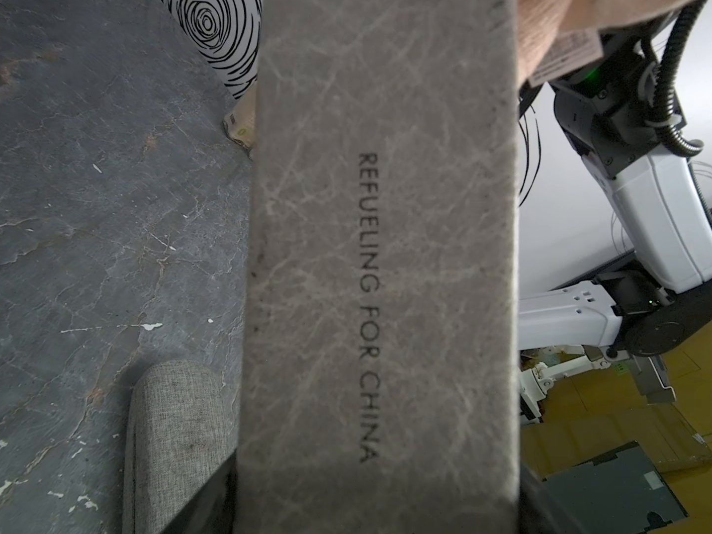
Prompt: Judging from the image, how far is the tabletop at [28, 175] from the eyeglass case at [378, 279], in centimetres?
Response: 33.1

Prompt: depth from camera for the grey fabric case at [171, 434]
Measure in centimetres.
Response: 22.6

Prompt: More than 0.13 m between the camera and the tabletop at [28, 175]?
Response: Yes

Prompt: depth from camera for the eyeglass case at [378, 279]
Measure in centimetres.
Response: 7.5

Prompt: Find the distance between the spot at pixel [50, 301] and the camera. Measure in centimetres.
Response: 24.2

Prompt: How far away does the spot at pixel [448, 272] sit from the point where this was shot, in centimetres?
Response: 7.4

